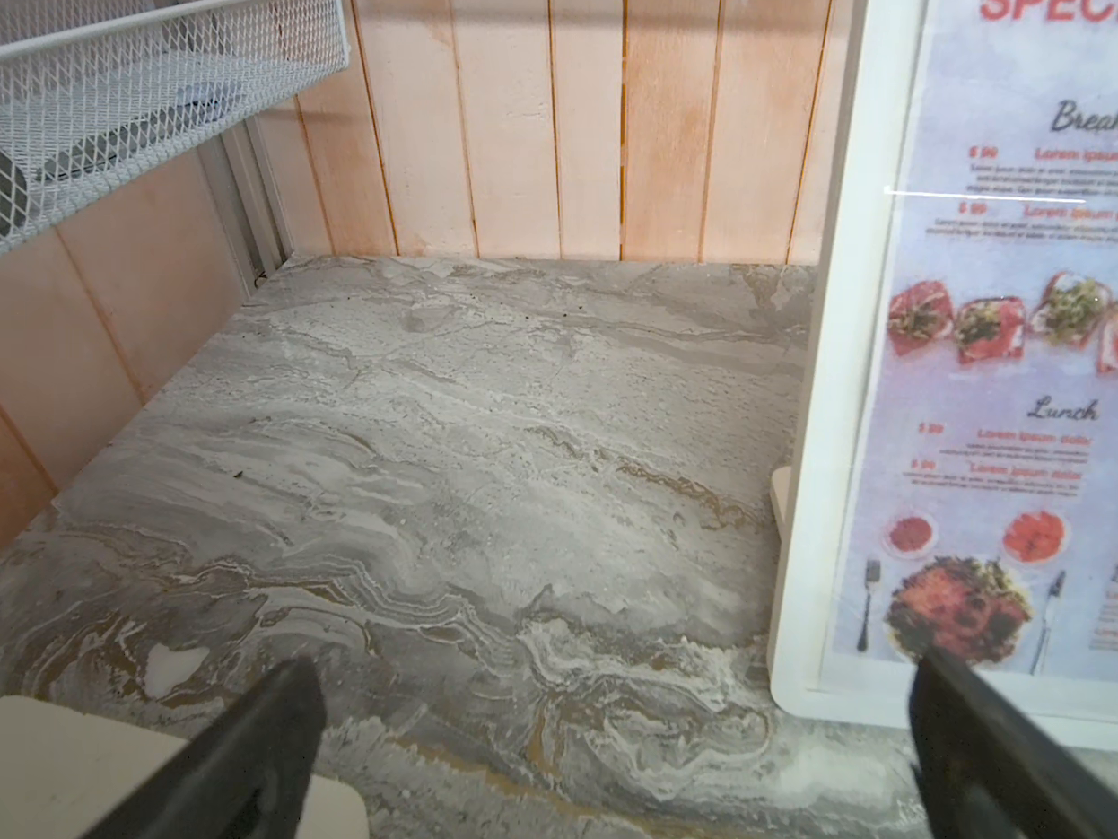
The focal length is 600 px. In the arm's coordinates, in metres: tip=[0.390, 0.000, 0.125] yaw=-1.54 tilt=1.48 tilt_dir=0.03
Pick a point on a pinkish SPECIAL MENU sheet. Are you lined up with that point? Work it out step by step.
Pinkish SPECIAL MENU sheet: at (1117, 343)
Going straight down, the gripper lands: below the image
Gap right in the image ≈ 0.127 m
Gap up in the image ≈ 0.073 m
Image right, in the arm's axes = (cos(yaw), sin(yaw)) = (cos(-1.54), sin(-1.54)) = (0.031, -1.000)
Image up, in the arm's axes = (-sin(yaw), cos(yaw)) = (1.000, 0.031)
Move = gap right × image right + gap up × image up = 0.127 × (0.031, -1.000) + 0.073 × (1.000, 0.031) = (0.077, -0.125) m
New position = tip + move = (0.390, 0.000) + (0.077, -0.125) = (0.467, -0.125) m
Length of the move = √(0.077² + (-0.125)²) = 0.147 m
Lined up (within 0.02 m)? 0.147 ≥ 0.02, so no
